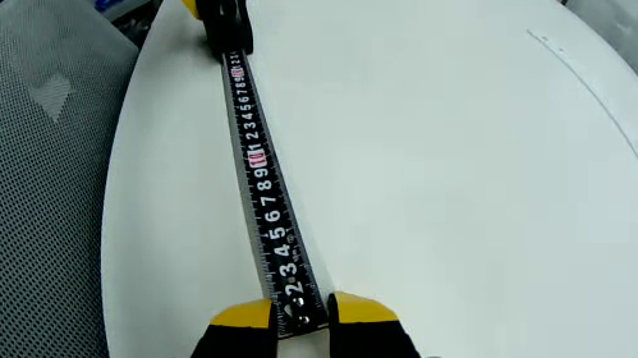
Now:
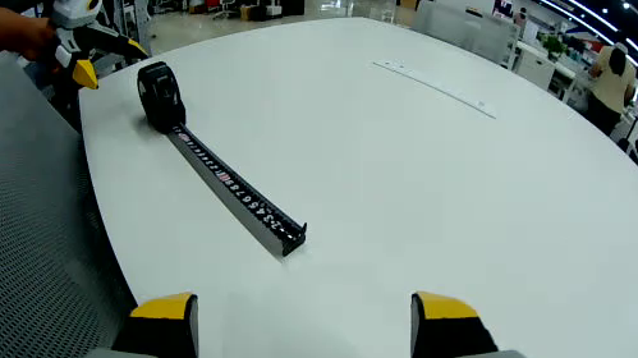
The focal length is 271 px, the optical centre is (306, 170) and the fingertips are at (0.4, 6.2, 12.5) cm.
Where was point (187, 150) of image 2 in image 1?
[231, 93]
